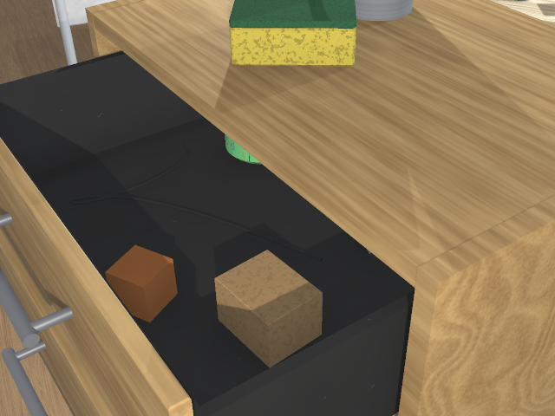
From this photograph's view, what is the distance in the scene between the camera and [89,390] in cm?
51.8

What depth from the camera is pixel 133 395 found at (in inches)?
15.39

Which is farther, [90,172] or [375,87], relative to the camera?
[90,172]

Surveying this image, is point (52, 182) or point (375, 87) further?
point (52, 182)

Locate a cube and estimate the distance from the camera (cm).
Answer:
(143,282), 52.6 cm

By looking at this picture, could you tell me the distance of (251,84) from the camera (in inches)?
21.86

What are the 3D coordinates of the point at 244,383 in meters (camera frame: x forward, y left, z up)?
(0.373, 0.017, -0.091)

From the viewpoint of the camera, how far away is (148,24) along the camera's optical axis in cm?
65.3

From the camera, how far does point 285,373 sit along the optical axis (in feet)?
1.239

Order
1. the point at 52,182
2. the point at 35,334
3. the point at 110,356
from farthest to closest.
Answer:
the point at 52,182 > the point at 35,334 > the point at 110,356

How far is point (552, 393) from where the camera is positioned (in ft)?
1.842

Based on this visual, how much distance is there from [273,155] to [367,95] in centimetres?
10.6

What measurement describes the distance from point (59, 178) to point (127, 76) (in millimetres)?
121

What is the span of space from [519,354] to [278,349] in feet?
0.533

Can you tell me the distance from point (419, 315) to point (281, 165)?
5.39 inches

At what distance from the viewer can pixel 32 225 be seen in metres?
0.477

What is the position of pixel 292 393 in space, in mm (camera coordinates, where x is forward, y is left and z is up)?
(391, -8, -101)

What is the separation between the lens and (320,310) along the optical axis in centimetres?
51.3
